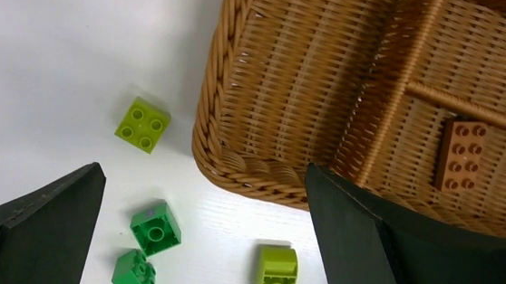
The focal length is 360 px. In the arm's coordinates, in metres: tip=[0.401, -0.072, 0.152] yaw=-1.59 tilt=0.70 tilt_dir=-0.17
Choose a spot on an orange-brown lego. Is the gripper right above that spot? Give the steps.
Orange-brown lego: pixel (462, 145)
Spot straight below the gripper: (192, 131)
Error right in the image ≈ 0.230 m
Error up in the image ≈ -0.026 m
Image right, in the arm's axes = (cos(yaw), sin(yaw)) = (cos(-1.59), sin(-1.59)) = (-0.019, -1.000)
Image up, in the arm's axes = (-sin(yaw), cos(yaw)) = (1.000, -0.019)
Move = error right × image right + error up × image up = 0.230 × (-0.019, -1.000) + (-0.026) × (1.000, -0.019) = (-0.030, -0.230) m
Target = tip + move = (0.401, -0.072) + (-0.030, -0.230) = (0.371, -0.302) m
Distance to move = √((-0.030)² + (-0.230)²) = 0.232 m
Lined up (within 0.02 m)? 0.232 ≥ 0.02, so no
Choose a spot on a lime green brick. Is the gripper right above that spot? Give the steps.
Lime green brick: pixel (144, 124)
Spot straight below the gripper: (192, 131)
Error right in the image ≈ -0.034 m
Error up in the image ≈ -0.001 m
Image right, in the arm's axes = (cos(yaw), sin(yaw)) = (cos(-1.59), sin(-1.59)) = (-0.019, -1.000)
Image up, in the arm's axes = (-sin(yaw), cos(yaw)) = (1.000, -0.019)
Move = error right × image right + error up × image up = -0.034 × (-0.019, -1.000) + (-0.001) × (1.000, -0.019) = (0.000, 0.034) m
Target = tip + move = (0.401, -0.072) + (0.000, 0.034) = (0.401, -0.038) m
Distance to move = √(0.000² + 0.034²) = 0.034 m
Lined up (within 0.02 m)? 0.034 ≥ 0.02, so no
